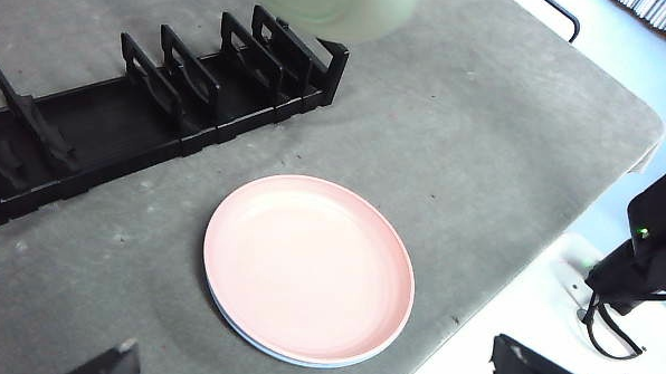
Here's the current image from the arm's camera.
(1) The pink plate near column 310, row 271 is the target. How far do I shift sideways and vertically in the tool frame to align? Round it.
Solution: left 1 cm, down 14 cm
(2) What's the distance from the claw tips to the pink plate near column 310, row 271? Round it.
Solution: 36 cm
